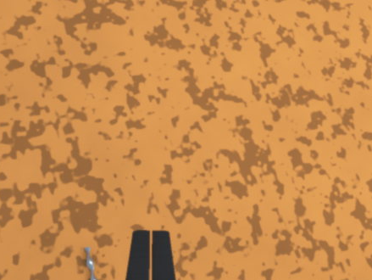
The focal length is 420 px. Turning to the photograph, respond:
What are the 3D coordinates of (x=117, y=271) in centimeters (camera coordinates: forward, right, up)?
(26.9, -4.4, -8.3)

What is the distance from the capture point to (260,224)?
0.307 meters

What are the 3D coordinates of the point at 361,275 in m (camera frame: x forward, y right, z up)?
(0.319, 0.126, -0.097)

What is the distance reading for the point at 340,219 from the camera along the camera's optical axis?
32.7 cm

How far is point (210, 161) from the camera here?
30.9 centimetres

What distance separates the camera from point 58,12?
0.306 m

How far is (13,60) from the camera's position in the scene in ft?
0.937

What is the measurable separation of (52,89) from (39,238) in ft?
0.333

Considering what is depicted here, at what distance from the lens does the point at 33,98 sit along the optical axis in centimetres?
28.3

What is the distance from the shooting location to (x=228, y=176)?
31.0cm

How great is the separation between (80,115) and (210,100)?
0.324 feet

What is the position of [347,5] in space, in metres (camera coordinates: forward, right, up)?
(0.390, 0.147, 0.122)

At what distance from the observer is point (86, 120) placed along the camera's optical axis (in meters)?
0.290

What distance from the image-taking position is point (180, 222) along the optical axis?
0.951ft
